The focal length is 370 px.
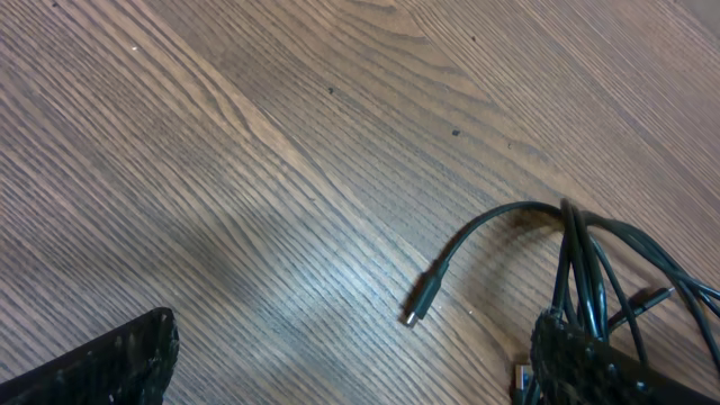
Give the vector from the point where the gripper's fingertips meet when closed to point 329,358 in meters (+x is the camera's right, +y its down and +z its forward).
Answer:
(-0.015, 0.044, 0.086)

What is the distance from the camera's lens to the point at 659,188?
0.28 metres

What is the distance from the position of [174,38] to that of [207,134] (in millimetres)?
58

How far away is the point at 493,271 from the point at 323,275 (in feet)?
0.34

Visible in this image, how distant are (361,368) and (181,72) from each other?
182mm

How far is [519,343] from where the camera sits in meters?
0.21

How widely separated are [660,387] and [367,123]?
18.3 cm

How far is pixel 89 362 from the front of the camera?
0.219 ft

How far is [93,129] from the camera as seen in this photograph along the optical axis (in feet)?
0.58

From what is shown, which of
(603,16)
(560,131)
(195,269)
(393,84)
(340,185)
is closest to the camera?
(195,269)

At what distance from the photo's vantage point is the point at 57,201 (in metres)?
0.17

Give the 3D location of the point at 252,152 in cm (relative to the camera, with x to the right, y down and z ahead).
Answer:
(-5.8, -2.7, 19.5)

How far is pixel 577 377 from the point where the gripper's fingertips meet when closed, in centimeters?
5.1

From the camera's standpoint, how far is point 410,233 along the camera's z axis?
0.688 ft

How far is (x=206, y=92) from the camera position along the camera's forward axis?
0.643 ft

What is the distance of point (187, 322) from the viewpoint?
16.8 centimetres

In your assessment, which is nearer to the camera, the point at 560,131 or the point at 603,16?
the point at 560,131

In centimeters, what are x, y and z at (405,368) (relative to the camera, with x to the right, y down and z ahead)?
(2.3, 8.7, 19.1)

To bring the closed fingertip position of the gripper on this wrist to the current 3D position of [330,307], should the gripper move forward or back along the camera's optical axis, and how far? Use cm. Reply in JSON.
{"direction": "forward", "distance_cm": 9.2}

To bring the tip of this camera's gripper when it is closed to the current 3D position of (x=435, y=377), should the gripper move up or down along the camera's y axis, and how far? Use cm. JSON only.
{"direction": "down", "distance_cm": 5.9}

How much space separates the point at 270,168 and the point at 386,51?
110mm

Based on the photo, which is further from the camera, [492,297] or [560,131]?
[560,131]

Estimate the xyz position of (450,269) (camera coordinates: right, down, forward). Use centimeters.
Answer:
(5.2, 3.8, 21.2)

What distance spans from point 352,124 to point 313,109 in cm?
2.4

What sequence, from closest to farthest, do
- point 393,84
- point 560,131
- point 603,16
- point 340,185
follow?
point 340,185 → point 393,84 → point 560,131 → point 603,16

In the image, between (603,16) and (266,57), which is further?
(603,16)

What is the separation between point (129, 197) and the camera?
0.570ft
